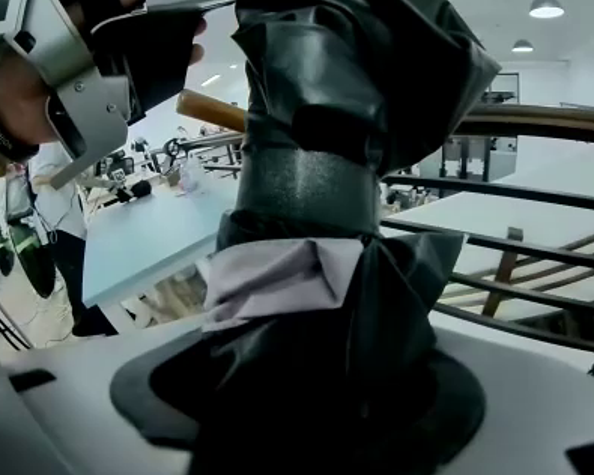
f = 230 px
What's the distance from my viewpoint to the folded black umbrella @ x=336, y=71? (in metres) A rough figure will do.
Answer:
Its depth is about 0.08 m.
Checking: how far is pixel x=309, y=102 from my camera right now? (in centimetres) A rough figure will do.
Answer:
Around 8 cm.
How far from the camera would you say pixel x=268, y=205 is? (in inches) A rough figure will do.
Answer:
Maybe 4 in.
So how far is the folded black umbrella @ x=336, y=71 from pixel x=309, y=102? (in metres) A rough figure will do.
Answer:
I'd say 0.02 m.
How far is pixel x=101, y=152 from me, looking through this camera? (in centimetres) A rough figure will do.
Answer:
10 cm, roughly.
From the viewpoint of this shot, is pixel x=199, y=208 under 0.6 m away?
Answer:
No
